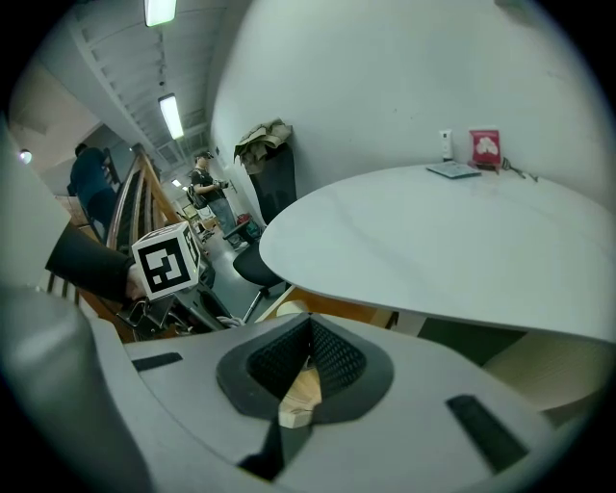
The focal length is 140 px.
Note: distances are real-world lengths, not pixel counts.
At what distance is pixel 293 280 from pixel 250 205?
269.2cm

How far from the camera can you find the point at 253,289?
1.381 meters

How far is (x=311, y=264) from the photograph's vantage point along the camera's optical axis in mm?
200

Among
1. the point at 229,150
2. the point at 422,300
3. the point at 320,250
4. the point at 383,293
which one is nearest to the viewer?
the point at 422,300

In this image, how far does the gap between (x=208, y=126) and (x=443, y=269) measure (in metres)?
3.560

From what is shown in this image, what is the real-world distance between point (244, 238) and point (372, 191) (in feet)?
3.391

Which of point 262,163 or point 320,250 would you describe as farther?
point 262,163

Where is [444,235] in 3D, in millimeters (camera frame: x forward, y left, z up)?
(147, -172, 11)

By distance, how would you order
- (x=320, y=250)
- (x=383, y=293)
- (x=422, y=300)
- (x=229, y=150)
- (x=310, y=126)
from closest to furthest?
(x=422, y=300), (x=383, y=293), (x=320, y=250), (x=310, y=126), (x=229, y=150)

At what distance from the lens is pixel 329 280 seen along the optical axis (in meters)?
0.164

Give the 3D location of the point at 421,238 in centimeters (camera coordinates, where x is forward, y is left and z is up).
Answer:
(16.1, -14.4, 0.7)

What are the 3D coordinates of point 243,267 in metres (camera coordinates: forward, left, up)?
(0.884, 0.426, -0.151)

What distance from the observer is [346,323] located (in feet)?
0.307

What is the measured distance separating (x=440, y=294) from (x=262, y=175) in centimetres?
108.4

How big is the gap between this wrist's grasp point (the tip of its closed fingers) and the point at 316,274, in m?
0.076

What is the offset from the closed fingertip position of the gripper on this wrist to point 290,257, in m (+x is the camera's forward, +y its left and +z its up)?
(0.126, 0.024, 0.031)

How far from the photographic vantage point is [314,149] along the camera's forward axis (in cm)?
75.9

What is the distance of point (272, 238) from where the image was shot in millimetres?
320

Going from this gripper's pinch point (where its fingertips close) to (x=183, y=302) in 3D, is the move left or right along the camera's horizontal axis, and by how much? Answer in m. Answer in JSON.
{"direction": "left", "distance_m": 0.139}

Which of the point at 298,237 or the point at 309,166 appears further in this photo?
the point at 309,166

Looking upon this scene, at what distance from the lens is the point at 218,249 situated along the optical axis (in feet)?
9.002

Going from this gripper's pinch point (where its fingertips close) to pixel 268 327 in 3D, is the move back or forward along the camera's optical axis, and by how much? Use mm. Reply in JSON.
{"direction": "back", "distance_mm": 21}

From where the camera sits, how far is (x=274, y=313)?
319 mm

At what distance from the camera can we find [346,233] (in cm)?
23.2

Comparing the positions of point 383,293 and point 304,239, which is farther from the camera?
point 304,239

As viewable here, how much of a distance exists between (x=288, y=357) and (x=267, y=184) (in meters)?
1.047

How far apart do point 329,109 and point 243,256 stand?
102.4cm
